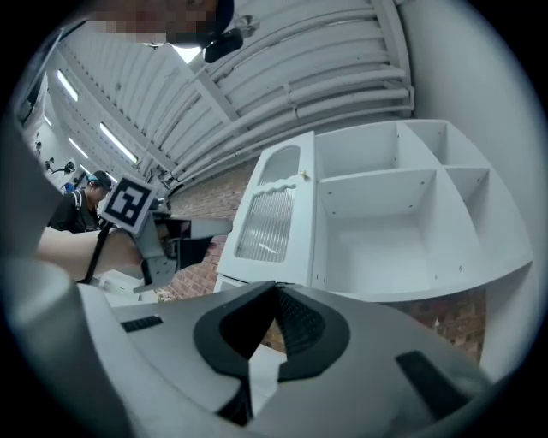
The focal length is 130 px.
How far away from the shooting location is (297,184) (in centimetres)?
40.3

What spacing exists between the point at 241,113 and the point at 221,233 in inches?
70.01

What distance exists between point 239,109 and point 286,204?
1.638 meters

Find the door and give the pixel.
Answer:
(270, 223)

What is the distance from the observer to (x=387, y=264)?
36.4 cm

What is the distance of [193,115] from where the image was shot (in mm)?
1384

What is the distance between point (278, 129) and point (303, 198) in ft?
3.678

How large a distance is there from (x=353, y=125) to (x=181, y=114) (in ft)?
7.420

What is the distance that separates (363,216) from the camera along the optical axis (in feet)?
1.601

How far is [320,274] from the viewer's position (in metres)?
0.342

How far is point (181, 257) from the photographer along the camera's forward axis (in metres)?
0.177

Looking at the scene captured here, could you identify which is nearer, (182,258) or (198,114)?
(182,258)

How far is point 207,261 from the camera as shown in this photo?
916 mm

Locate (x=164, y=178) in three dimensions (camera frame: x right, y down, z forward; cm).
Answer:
(-238.1, -82.8, 224.7)

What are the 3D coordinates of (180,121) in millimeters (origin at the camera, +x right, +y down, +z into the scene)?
(-1472, -1479, 1476)

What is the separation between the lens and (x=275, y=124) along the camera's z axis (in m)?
1.057

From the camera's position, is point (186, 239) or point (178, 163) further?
point (178, 163)
